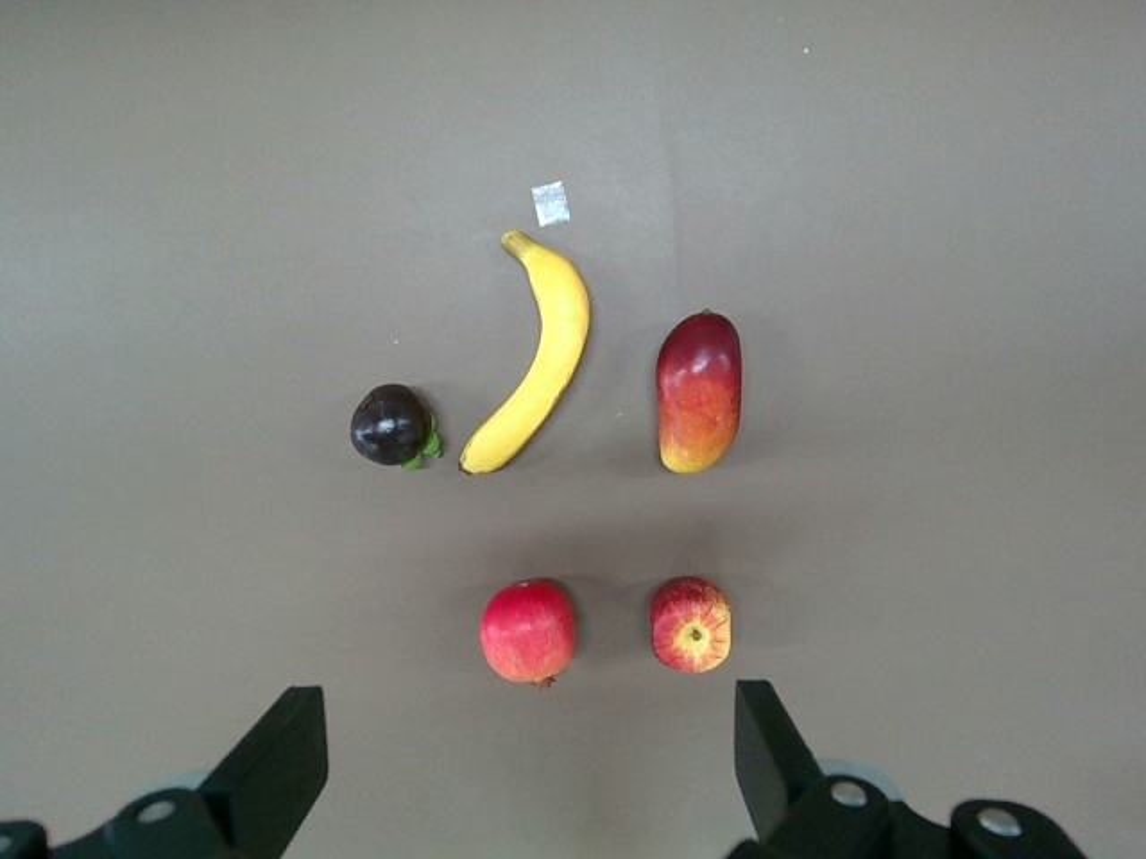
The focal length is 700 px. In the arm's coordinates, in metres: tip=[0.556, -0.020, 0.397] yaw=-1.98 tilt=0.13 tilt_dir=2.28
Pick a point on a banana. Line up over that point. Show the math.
Banana: at (498, 439)
Going straight down, the gripper lands at: (593, 413)
Error right in the picture: about -0.072 m
Error up in the picture: about -0.014 m
Picture right, in the arm's axes = (cos(yaw), sin(yaw)) = (cos(-1.98), sin(-1.98)) = (-0.398, -0.917)
Picture up, in the arm's axes = (-sin(yaw), cos(yaw)) = (0.917, -0.398)
Move = error right * picture right + error up * picture up = -0.072 * (-0.398, -0.917) + (-0.014) * (0.917, -0.398) = (0.016, 0.072) m
Goal = tip + move = (0.556, -0.020) + (0.016, 0.072) = (0.572, 0.052) m
Distance to move = sqrt(0.016^2 + 0.072^2) = 0.074 m
Lined up to begin with (within 0.02 m)? 0.074 >= 0.02, so no
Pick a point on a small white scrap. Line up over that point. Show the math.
Small white scrap: at (550, 204)
Going straight down, the gripper lands at: (593, 413)
Error right in the picture: about -0.030 m
Error up in the picture: about 0.162 m
Picture right, in the arm's axes = (cos(yaw), sin(yaw)) = (cos(-1.98), sin(-1.98)) = (-0.398, -0.917)
Picture up, in the arm's axes = (-sin(yaw), cos(yaw)) = (0.917, -0.398)
Move = error right * picture right + error up * picture up = -0.030 * (-0.398, -0.917) + 0.162 * (0.917, -0.398) = (0.160, -0.037) m
Goal = tip + move = (0.556, -0.020) + (0.160, -0.037) = (0.716, -0.057) m
Distance to move = sqrt(0.160^2 + (-0.037)^2) = 0.164 m
Lined up to begin with (within 0.02 m)? 0.164 >= 0.02, so no
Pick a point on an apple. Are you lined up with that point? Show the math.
Apple: at (690, 609)
Going straight down, the gripper lands at: (593, 413)
Error right in the picture: about 0.074 m
Error up in the picture: about -0.143 m
Picture right, in the arm's axes = (cos(yaw), sin(yaw)) = (cos(-1.98), sin(-1.98)) = (-0.398, -0.917)
Picture up, in the arm's axes = (-sin(yaw), cos(yaw)) = (0.917, -0.398)
Move = error right * picture right + error up * picture up = 0.074 * (-0.398, -0.917) + (-0.143) * (0.917, -0.398) = (-0.161, -0.011) m
Goal = tip + move = (0.556, -0.020) + (-0.161, -0.011) = (0.395, -0.031) m
Distance to move = sqrt((-0.161)^2 + (-0.011)^2) = 0.161 m
Lined up (within 0.02 m)? 0.161 >= 0.02, so no
